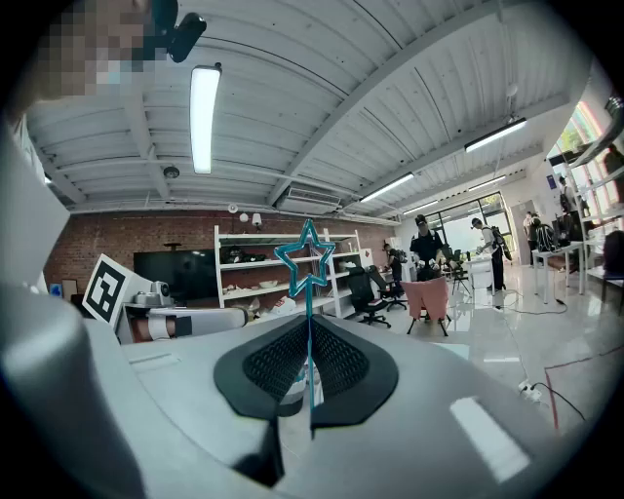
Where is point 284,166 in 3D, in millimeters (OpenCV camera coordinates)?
(-445, -1283, 2188)

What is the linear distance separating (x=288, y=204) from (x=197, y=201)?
1715mm

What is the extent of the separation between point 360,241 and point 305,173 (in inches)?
112.11

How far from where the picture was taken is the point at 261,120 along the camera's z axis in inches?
51.28

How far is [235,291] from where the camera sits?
1908 millimetres

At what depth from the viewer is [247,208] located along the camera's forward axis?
2695mm

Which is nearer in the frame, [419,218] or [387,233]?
[419,218]

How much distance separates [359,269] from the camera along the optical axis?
114.54 inches

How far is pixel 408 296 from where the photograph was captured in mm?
1880

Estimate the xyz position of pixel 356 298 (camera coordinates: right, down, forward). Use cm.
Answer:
(78.1, 93.4, 244.8)

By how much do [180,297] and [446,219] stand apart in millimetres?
7934

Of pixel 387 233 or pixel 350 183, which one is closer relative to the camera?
pixel 350 183

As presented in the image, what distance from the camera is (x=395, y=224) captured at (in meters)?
5.448

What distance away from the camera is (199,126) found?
0.849 m

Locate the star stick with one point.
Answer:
(309, 262)

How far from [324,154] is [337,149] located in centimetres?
22.1

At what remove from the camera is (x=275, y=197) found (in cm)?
277.5

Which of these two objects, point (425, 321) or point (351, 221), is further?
point (351, 221)
